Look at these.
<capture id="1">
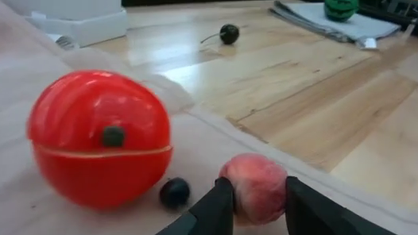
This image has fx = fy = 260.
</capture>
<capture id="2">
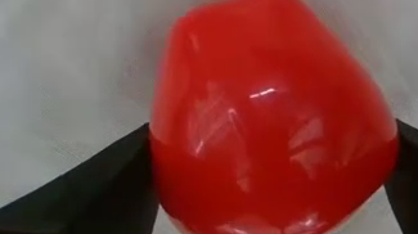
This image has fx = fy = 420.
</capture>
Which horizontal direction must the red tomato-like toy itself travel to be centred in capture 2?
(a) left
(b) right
(a)
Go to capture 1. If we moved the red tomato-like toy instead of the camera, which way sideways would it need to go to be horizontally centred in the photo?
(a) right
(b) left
(a)
